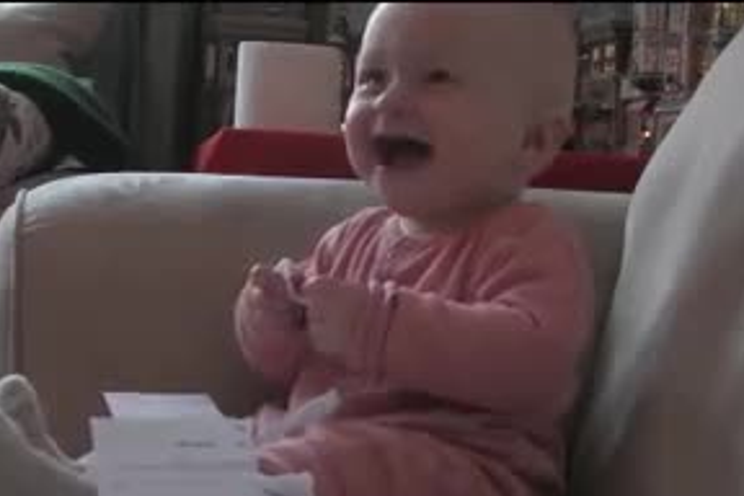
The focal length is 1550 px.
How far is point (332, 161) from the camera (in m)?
1.13
